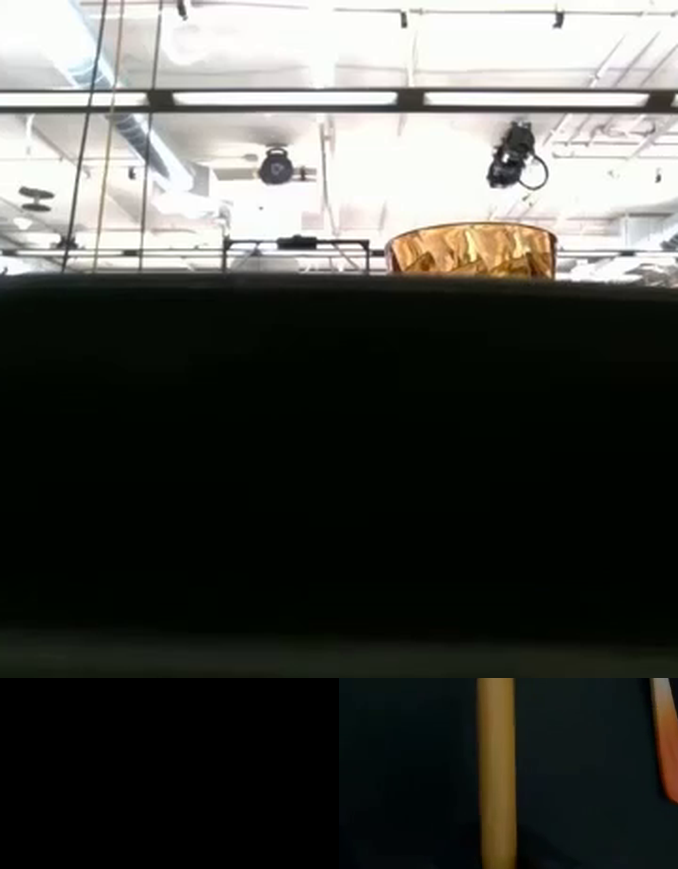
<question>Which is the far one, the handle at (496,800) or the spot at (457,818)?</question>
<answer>I'd go with the spot at (457,818).</answer>
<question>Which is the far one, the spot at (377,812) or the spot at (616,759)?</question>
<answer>I'd go with the spot at (616,759).</answer>
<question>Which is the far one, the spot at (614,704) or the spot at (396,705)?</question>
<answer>I'd go with the spot at (614,704).</answer>
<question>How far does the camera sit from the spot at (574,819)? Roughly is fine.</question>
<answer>0.16 m, roughly.</answer>
